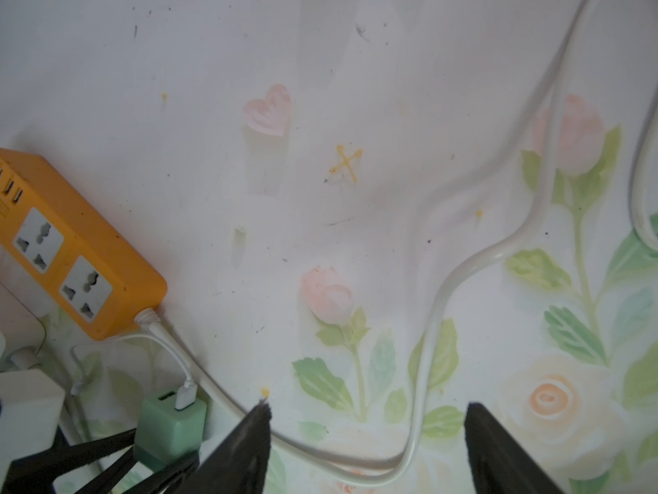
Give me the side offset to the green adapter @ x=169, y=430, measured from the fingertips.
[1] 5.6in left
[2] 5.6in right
[1]
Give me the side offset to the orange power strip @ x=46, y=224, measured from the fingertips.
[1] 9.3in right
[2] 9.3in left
[2]
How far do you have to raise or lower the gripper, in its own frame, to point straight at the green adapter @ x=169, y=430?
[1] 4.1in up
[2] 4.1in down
[2]
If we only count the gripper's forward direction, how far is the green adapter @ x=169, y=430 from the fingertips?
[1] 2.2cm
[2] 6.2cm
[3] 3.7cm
[2]
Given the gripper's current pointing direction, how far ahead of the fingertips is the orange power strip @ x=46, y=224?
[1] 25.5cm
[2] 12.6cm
[2]
